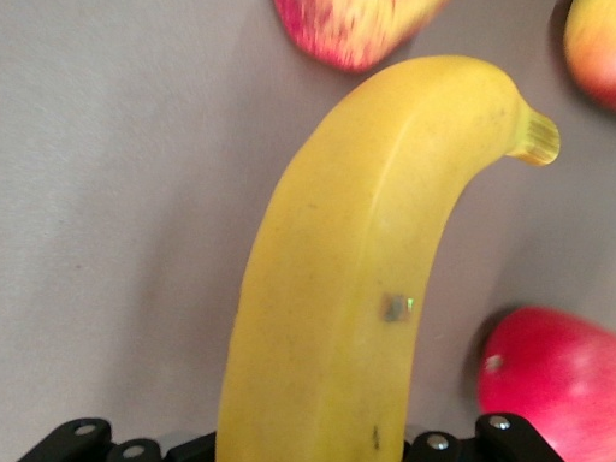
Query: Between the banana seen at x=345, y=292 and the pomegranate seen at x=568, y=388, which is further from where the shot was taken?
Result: The pomegranate
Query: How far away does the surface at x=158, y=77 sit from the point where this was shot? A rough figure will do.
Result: 193 mm
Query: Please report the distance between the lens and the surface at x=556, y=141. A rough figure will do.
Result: 134 mm
